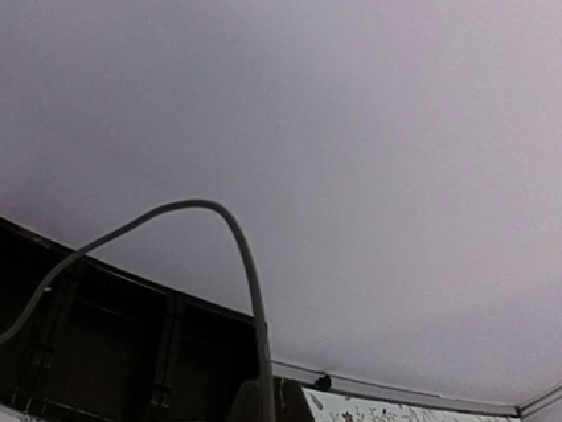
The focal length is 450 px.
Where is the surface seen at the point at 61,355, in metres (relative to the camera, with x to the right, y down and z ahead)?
(-0.244, 0.167, 0.451)

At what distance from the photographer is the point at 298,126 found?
366mm

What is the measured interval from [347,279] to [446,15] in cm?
30.8

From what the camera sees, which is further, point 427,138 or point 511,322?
point 511,322

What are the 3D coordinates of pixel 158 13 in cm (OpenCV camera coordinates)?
(-8.9, -14.1, 29.5)

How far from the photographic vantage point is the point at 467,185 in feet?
1.353

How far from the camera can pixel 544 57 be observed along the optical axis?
0.317 meters

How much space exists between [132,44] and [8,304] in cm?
33.8

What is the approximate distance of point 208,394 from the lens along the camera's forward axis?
20.63 inches

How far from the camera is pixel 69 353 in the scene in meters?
0.457

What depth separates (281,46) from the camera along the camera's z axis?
1.039 ft

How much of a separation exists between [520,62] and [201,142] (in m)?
0.278

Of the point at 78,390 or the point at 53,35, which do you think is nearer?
the point at 53,35

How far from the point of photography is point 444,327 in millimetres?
590

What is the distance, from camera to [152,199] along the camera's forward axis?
0.419 metres

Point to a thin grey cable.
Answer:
(184,204)

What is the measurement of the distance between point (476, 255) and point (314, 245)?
0.192 meters
